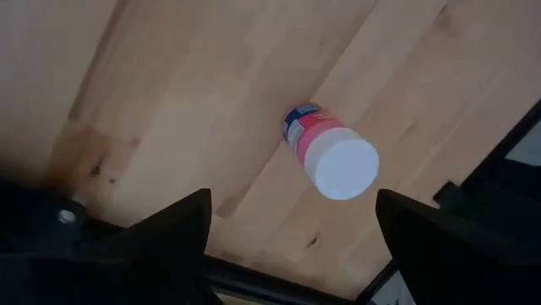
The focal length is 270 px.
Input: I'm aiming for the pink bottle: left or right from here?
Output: right
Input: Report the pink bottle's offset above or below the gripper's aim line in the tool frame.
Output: Roughly 0.6 cm up.
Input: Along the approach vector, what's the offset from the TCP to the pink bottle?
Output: Estimated 4.2 cm.
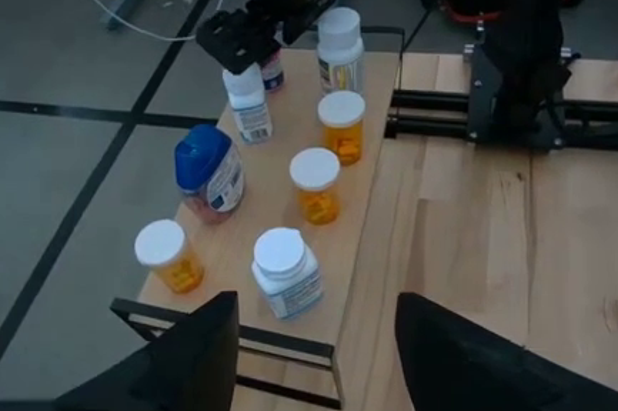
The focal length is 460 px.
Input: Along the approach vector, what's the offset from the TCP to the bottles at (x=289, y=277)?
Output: Estimated 22.6 cm.
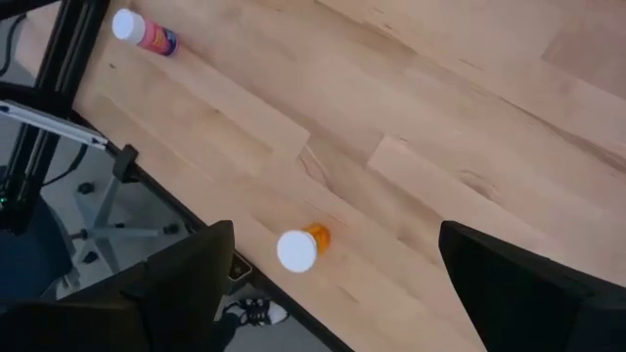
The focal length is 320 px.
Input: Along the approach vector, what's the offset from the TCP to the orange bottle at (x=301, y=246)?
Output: Estimated 19.5 cm.
